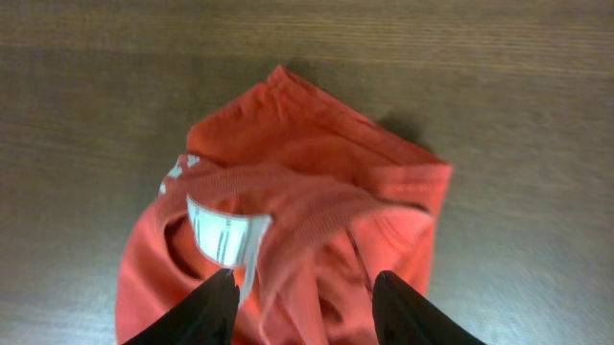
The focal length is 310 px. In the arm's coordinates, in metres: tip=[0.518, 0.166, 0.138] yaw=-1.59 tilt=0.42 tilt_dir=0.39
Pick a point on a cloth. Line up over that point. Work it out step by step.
Cloth: at (291, 159)
Going straight down, the gripper lands at: (338, 209)
Error right in the image ≈ -0.032 m
Error up in the image ≈ 0.037 m
Image right, in the arm's axes = (cos(yaw), sin(yaw)) = (cos(-1.59), sin(-1.59)) = (-0.019, -1.000)
Image up, in the arm's axes = (-sin(yaw), cos(yaw)) = (1.000, -0.019)
Move = error right · image right + error up · image up = -0.032 · (-0.019, -1.000) + 0.037 · (1.000, -0.019) = (0.038, 0.031) m
Target = tip + move = (0.518, 0.166) + (0.038, 0.031) = (0.556, 0.197) m
Distance to move = √(0.038² + 0.031²) = 0.049 m
Lined up before moving (within 0.02 m)? 0.049 ≥ 0.02, so no
